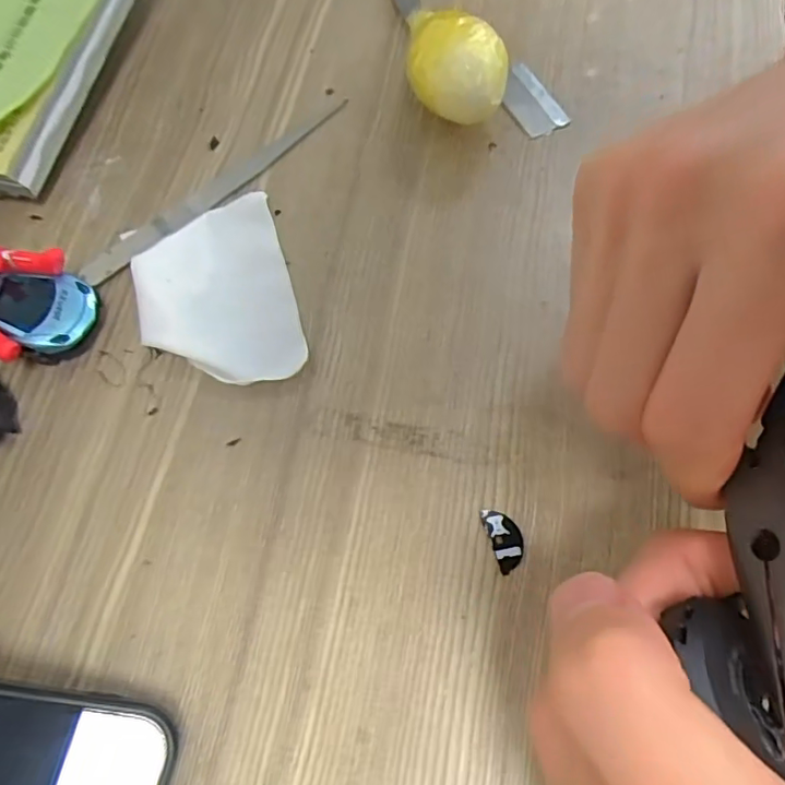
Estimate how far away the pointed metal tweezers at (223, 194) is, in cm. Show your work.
Opposite edges: (82, 279), (347, 101)
Physical span parallel to the image plane ≈ 12.6 cm
Span in the image = √((347 - 82)² + (279 - 101)²) = 319 px
Focal length ≈ 600 px
Depth = focal length · physical span / span in the image = 600 · 12.6 / 319 = 23.7 cm
